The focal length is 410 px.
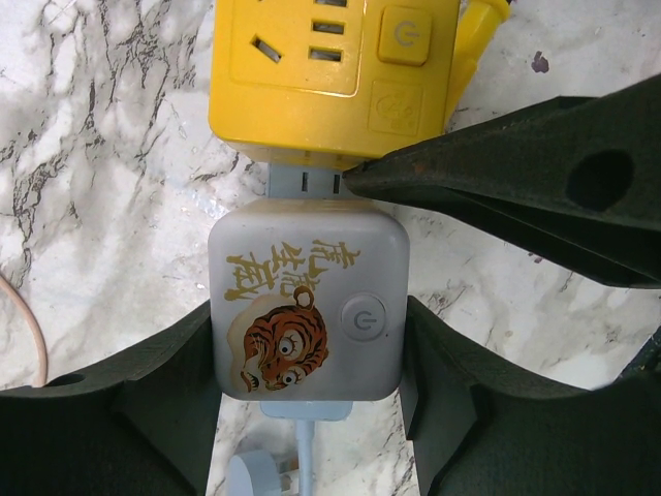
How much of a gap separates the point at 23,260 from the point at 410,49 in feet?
0.651

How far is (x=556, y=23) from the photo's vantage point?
18.1 centimetres

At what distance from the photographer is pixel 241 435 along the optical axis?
0.218 metres

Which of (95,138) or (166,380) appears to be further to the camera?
(95,138)

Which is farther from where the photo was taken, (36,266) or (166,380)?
(36,266)

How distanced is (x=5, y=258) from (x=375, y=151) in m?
0.190

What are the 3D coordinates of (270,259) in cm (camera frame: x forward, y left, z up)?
(11.1, 1.7, -0.2)

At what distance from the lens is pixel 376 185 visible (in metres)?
0.105

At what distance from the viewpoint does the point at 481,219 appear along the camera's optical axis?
0.112 m

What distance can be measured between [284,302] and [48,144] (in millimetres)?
147

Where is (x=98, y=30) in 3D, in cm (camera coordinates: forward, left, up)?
(17.1, 10.1, 9.5)

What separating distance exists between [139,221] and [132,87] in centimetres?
6.0

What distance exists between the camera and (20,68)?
0.567 feet

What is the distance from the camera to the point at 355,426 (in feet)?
0.724

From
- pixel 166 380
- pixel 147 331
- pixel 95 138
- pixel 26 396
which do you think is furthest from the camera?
pixel 147 331

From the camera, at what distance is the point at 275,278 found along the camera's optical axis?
0.368 feet

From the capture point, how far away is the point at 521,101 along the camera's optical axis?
18.8 cm

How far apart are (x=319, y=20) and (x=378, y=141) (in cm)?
3.2

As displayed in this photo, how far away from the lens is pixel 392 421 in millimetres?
221

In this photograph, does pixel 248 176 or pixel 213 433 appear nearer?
pixel 213 433

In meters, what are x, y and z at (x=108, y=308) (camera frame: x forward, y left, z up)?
(0.198, 0.111, -0.027)

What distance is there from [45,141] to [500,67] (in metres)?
0.209

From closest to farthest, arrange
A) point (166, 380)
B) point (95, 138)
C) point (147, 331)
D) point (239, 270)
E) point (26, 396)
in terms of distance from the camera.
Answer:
point (26, 396)
point (166, 380)
point (239, 270)
point (95, 138)
point (147, 331)
